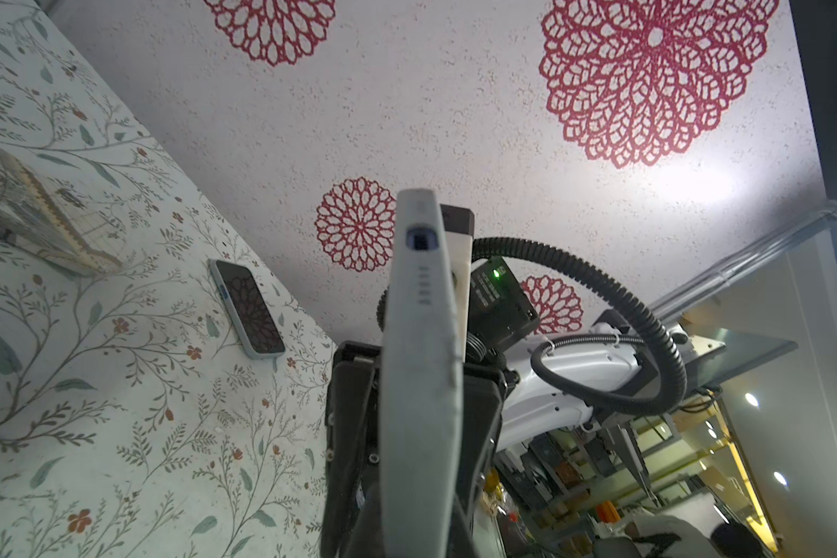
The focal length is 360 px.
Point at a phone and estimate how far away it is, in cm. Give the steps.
Location: (234, 280)
Edges: (226, 261), (269, 357)
Apparent size = √((269 - 226)² + (357 - 261)²) = 105 px
True size ≈ 14.6 cm
Distance from the camera = focal length × true size / apparent size = 360 × 14.6 / 105 = 50.1 cm
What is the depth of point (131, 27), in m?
0.551
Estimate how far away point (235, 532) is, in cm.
32.5
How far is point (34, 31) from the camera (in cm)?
45.4
